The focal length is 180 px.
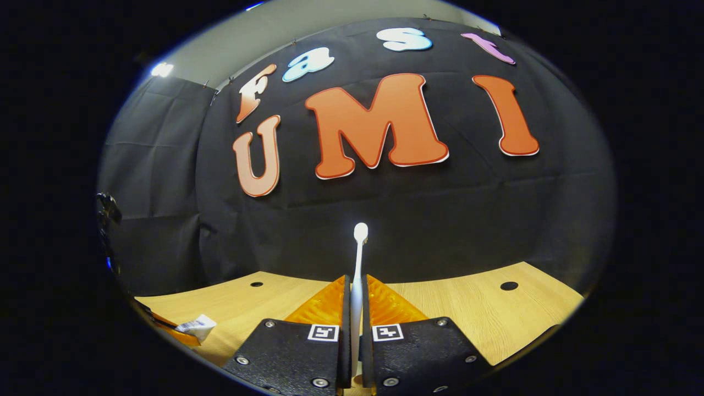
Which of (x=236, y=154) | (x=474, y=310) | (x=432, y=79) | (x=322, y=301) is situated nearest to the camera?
(x=322, y=301)

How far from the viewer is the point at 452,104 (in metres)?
0.323

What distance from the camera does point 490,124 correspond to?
29.7 cm

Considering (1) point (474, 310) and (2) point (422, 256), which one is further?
(2) point (422, 256)

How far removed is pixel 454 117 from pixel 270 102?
0.608 m

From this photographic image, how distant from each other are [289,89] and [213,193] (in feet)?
1.860

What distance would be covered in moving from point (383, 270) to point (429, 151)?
38.2cm

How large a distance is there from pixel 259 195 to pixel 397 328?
63.2 cm

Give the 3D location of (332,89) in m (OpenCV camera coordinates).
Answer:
(-0.062, -0.377, 0.413)

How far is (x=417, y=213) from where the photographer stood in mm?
410

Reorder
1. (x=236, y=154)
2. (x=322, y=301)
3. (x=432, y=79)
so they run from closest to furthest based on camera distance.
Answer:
(x=322, y=301) < (x=432, y=79) < (x=236, y=154)

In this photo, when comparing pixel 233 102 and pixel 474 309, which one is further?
pixel 233 102

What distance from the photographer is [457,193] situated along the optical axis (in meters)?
0.369

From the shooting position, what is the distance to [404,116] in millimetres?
369

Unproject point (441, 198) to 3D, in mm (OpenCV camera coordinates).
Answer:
(209, -13, 384)

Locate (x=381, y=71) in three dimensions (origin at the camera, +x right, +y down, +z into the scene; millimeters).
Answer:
(80, -421, 361)

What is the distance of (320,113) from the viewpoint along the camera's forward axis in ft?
1.432

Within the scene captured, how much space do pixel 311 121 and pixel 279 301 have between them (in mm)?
593

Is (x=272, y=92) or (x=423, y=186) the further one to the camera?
(x=272, y=92)

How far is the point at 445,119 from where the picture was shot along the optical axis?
1.113 ft

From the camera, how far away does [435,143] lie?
36.0 cm

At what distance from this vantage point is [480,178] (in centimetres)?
34.1

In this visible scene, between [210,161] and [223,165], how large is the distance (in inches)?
2.66
